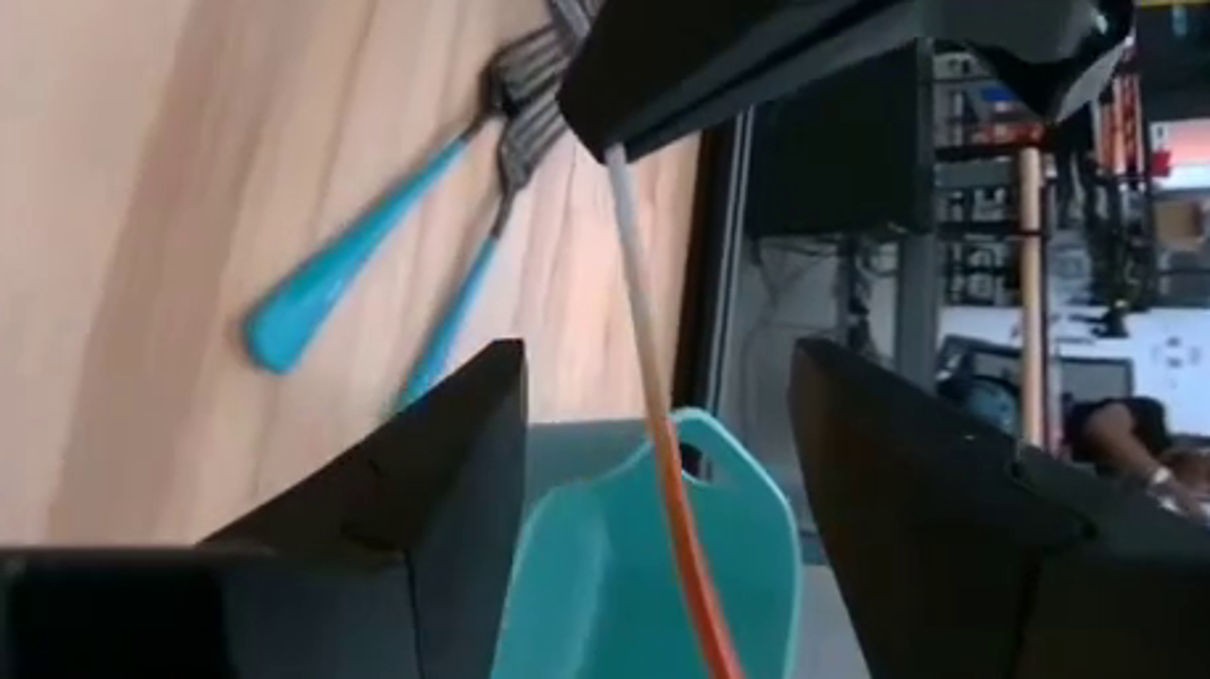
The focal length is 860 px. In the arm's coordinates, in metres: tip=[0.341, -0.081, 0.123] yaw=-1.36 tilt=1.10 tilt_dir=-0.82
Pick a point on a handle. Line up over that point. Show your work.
Handle: pixel (284, 323)
Where the gripper would land: (89, 348)
Offset right in the picture ≈ 0.046 m
Offset up in the picture ≈ 0.004 m
Picture right, in the arm's axes = (cos(yaw), sin(yaw)) = (cos(-1.36), sin(-1.36)) = (0.209, -0.978)
Picture up, in the arm's axes = (-sin(yaw), cos(yaw)) = (0.978, 0.209)
Move = offset right × picture right + offset up × picture up = 0.046 × (0.209, -0.978) + 0.004 × (0.978, 0.209) = (0.014, -0.044) m
Target = tip + move = (0.341, -0.081) + (0.014, -0.044) = (0.355, -0.125) m
Distance to move = √(0.014² + (-0.044)²) = 0.046 m
Lined up before the move (within 0.02 m)? 0.046 ≥ 0.02, so no
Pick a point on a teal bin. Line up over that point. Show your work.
Teal bin: pixel (593, 638)
Where the gripper would land: (89, 348)
Offset right in the picture ≈ 0.194 m
Offset up in the picture ≈ -0.115 m
Picture right, in the arm's axes = (cos(yaw), sin(yaw)) = (cos(-1.36), sin(-1.36)) = (0.209, -0.978)
Picture up, in the arm's axes = (-sin(yaw), cos(yaw)) = (0.978, 0.209)
Move = offset right × picture right + offset up × picture up = 0.194 × (0.209, -0.978) + (-0.115) × (0.978, 0.209) = (-0.072, -0.214) m
Target = tip + move = (0.341, -0.081) + (-0.072, -0.214) = (0.269, -0.295) m
Distance to move = √((-0.072)² + (-0.214)²) = 0.226 m
Lined up before the move (within 0.02 m)? 0.226 ≥ 0.02, so no
